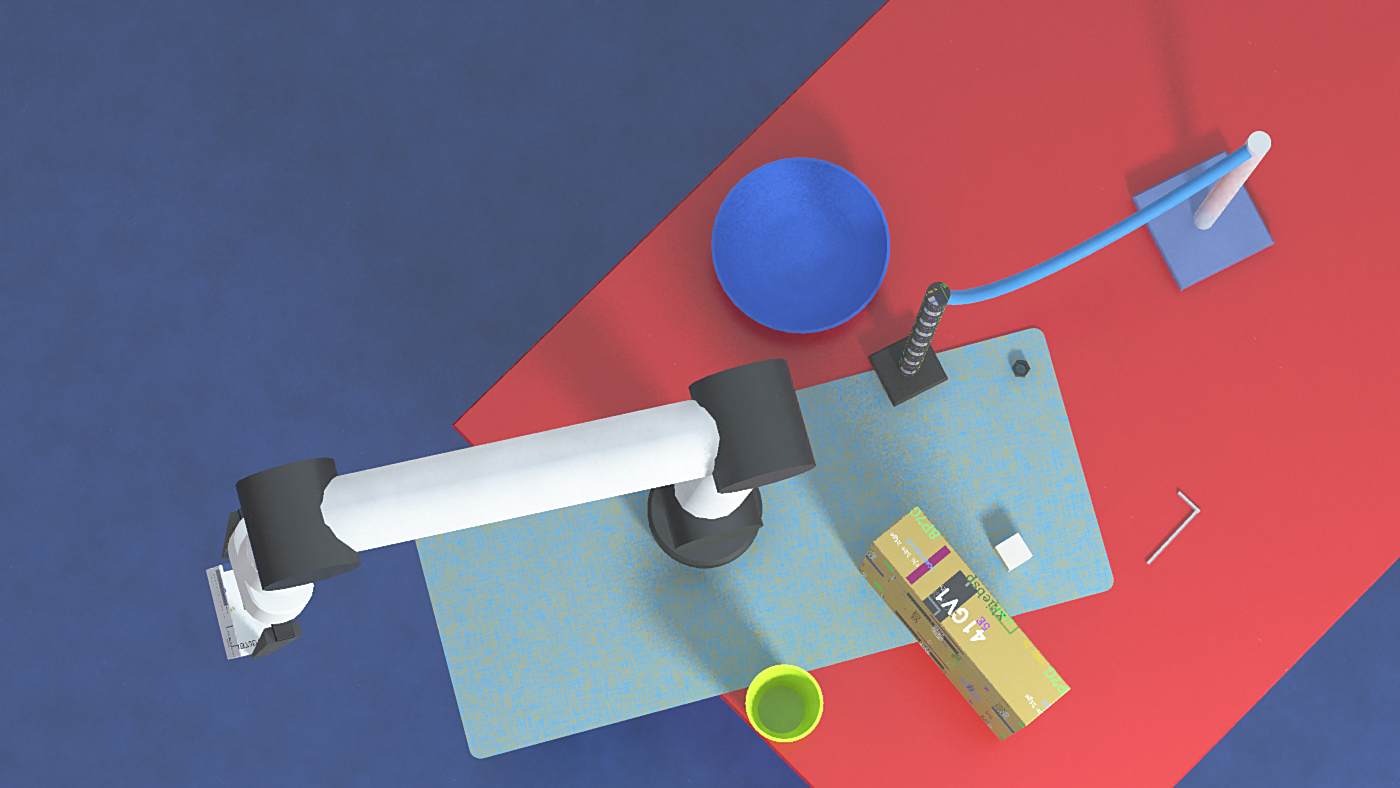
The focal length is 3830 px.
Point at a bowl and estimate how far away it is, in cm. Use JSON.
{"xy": [800, 245], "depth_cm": 384.9}
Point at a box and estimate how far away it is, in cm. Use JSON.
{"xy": [961, 625], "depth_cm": 352.2}
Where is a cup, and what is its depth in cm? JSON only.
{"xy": [784, 703], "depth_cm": 378.4}
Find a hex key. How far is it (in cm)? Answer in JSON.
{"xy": [1178, 529], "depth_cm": 381.1}
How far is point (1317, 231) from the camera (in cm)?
385.9
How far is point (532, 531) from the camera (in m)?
3.808
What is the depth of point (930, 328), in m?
3.515
